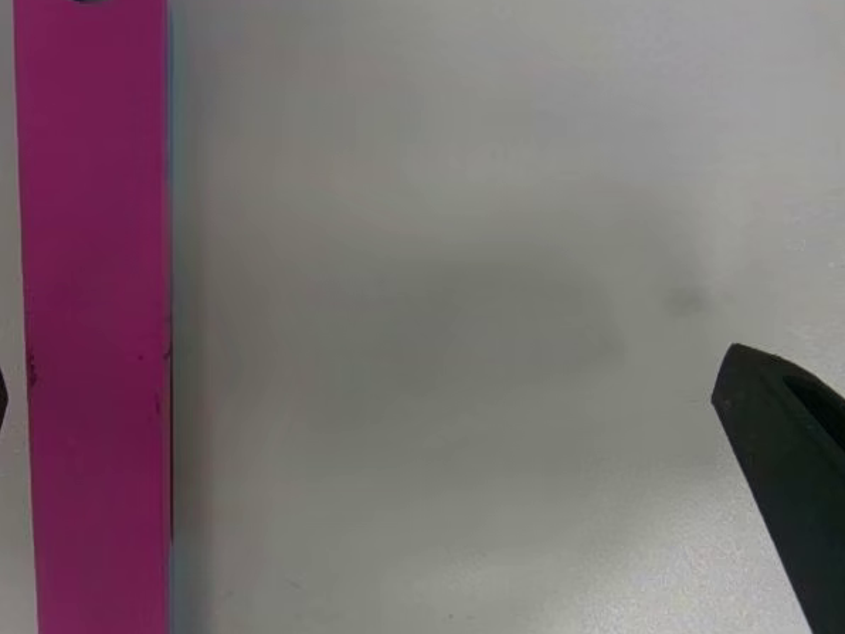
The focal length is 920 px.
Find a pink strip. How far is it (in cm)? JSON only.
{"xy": [88, 43], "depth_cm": 11.8}
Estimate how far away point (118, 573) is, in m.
0.134
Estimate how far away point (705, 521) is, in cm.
14.3
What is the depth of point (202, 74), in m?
0.132
